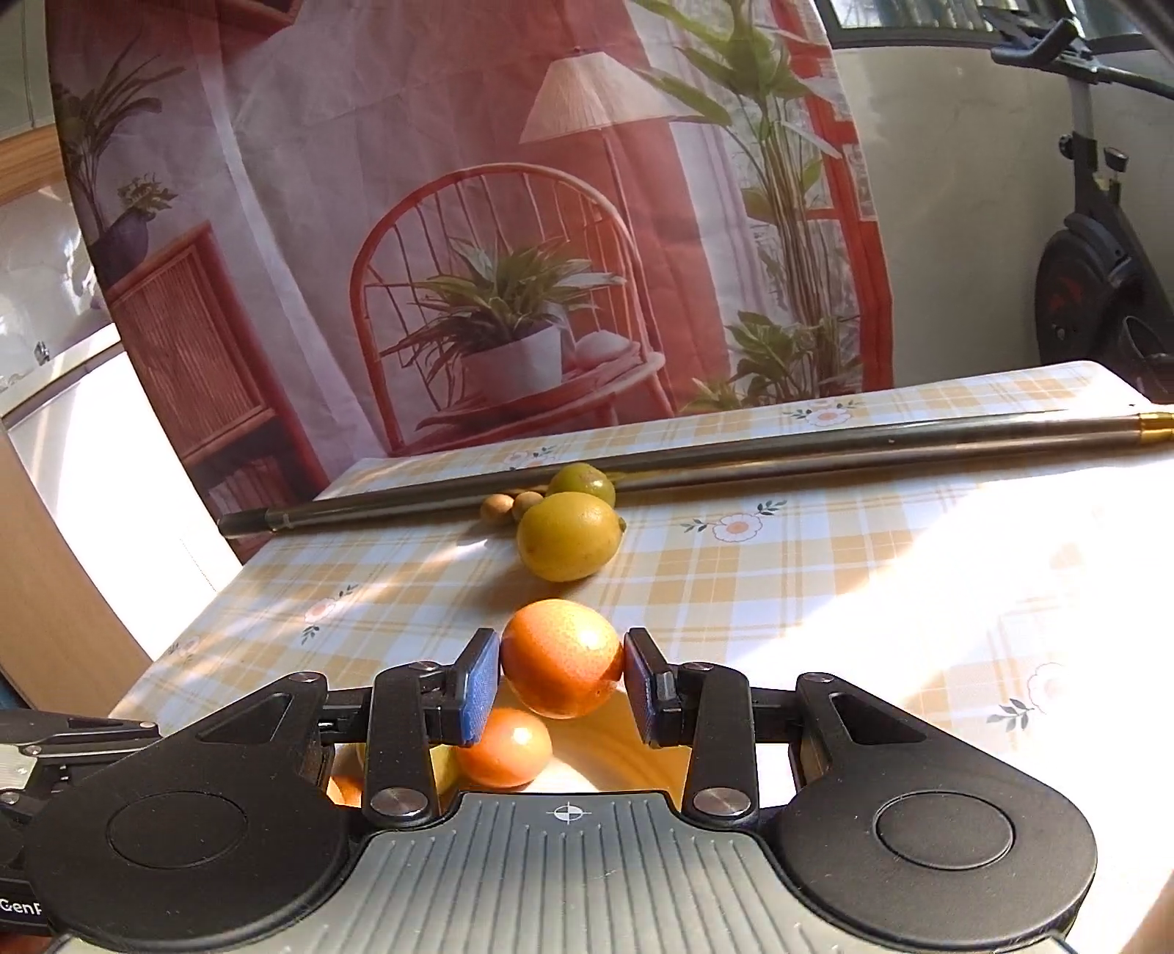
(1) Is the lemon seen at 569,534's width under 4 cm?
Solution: no
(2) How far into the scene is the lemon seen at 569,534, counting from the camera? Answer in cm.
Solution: 31.6 cm
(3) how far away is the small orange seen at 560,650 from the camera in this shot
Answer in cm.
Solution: 12.6 cm
